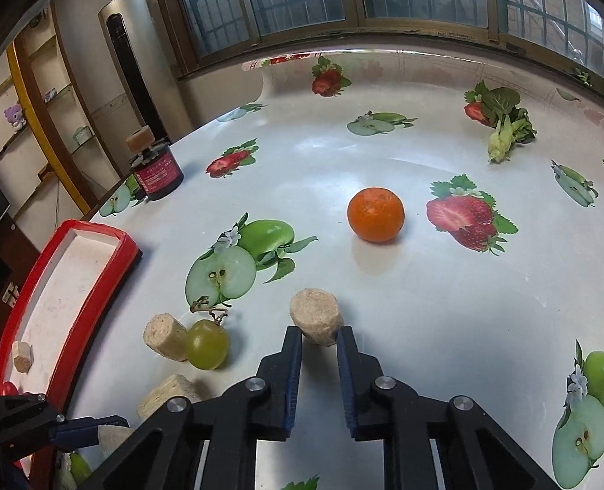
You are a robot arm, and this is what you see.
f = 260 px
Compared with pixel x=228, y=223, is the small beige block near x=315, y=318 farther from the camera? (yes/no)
No

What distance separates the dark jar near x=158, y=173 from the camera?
Roughly 10.8 inches

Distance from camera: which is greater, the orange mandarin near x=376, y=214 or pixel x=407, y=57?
Pixel x=407, y=57

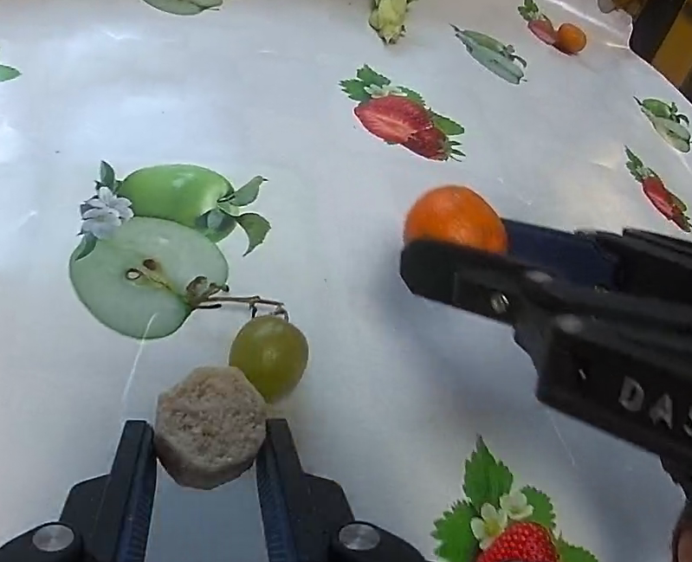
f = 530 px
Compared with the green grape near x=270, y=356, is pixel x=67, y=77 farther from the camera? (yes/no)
Yes

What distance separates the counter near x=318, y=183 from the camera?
Roughly 10.0 inches

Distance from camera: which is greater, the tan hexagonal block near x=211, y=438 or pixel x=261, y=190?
Pixel x=261, y=190

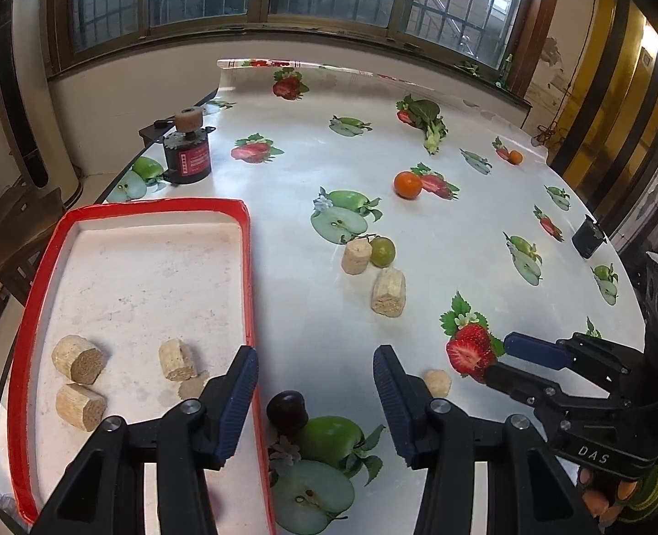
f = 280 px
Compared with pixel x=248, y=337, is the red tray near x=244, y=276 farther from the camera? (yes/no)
Yes

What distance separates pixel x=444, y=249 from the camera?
Roughly 12.0 inches

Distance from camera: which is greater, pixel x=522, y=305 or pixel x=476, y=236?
Pixel x=476, y=236

